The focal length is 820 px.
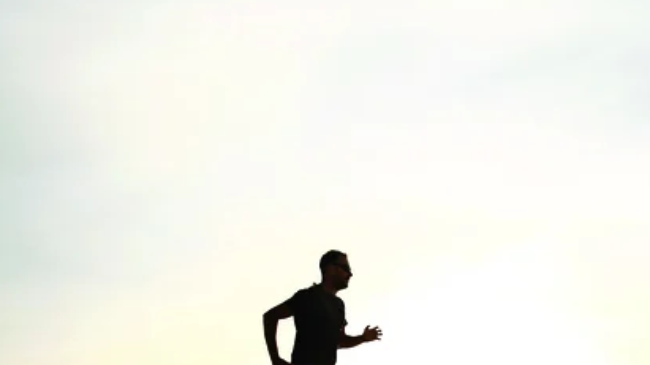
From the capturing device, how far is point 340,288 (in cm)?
793

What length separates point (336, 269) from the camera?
26.0ft

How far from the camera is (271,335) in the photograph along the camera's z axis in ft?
24.9

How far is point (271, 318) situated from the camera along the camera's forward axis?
7.60 metres
